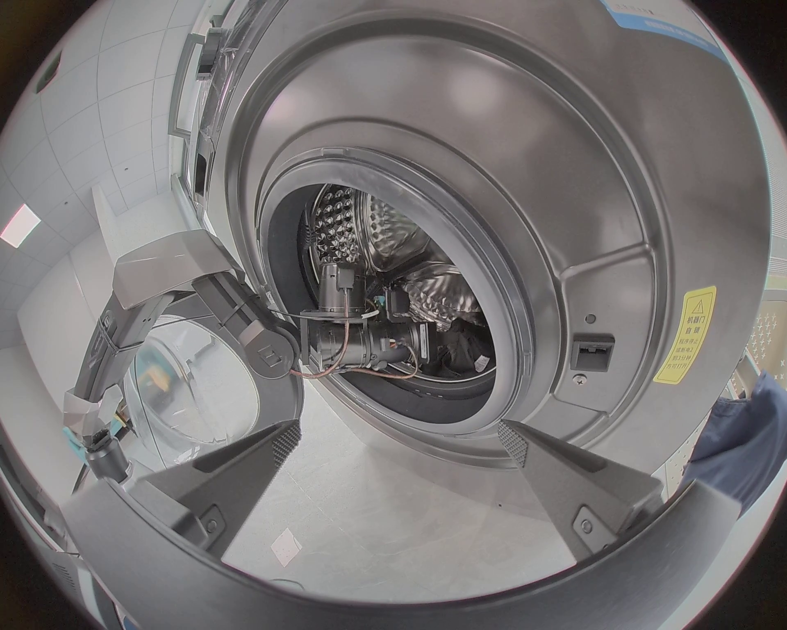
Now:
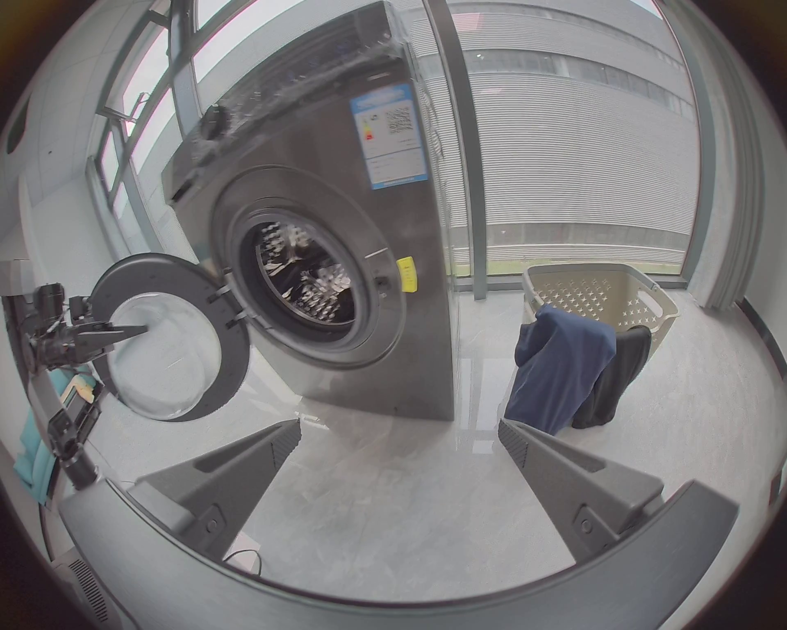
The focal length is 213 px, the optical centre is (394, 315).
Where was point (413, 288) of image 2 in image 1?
[675, 379]
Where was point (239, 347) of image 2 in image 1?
[284, 394]
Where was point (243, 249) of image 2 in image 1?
[277, 254]
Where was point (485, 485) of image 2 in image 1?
out of view
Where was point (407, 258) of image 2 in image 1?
[703, 291]
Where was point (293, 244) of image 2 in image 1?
[370, 251]
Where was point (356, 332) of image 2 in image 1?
[475, 425]
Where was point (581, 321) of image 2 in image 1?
out of view
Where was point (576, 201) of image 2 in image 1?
out of view
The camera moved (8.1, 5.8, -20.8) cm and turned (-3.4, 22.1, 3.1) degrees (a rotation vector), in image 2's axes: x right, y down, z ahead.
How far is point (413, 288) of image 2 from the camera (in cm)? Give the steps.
In image 1: (675, 379)
Lens distortion: too large to triangulate
Depth by eye: about 31.0 cm
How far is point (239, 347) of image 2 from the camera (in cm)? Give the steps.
In image 1: (284, 394)
Lens distortion: too large to triangulate
Depth by eye: about 46.4 cm
